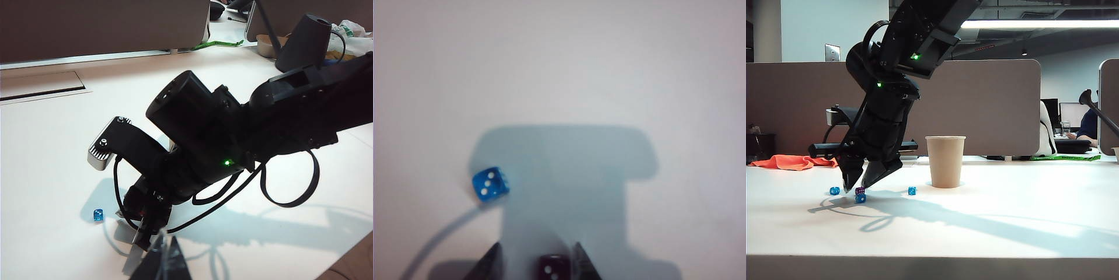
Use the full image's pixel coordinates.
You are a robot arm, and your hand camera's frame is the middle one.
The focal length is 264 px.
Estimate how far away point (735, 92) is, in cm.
12.9
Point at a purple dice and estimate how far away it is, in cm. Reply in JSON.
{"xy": [552, 266], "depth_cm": 10.3}
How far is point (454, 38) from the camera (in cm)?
13.7
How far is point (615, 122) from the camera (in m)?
0.126
